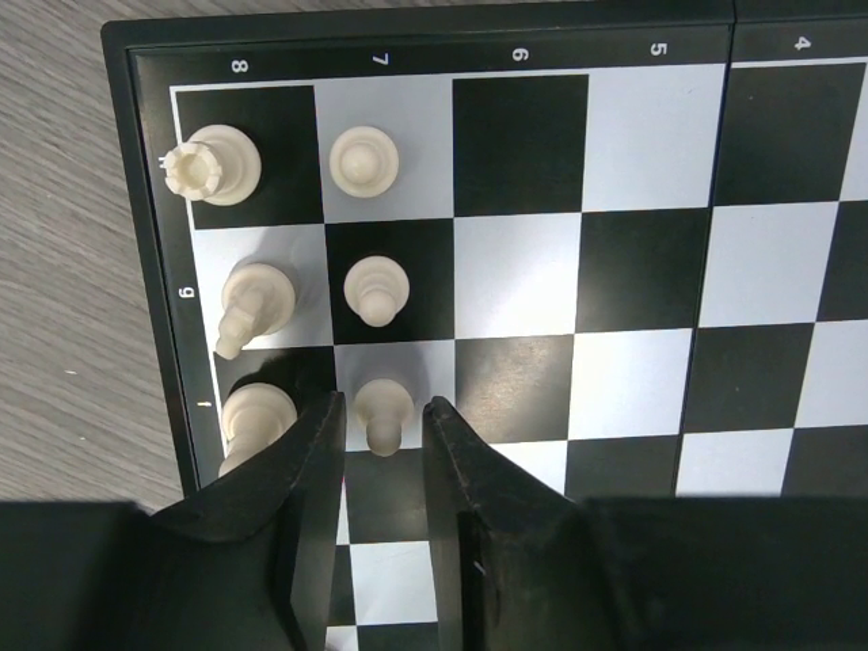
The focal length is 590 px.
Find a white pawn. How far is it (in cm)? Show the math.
Pixel: (376, 285)
Edges: (354, 265), (399, 310)
Span in pixels = √((399 - 354)² + (310 - 265)²) = 64 px
Physical span ≈ 1.6 cm
Distance from the camera = focal length · physical span / span in pixels = 590 · 1.6 / 64 = 14.8 cm
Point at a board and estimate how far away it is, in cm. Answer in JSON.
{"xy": [672, 217], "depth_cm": 14.4}
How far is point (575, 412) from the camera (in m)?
0.161
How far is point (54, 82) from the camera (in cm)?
14.6
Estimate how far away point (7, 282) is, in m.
0.162
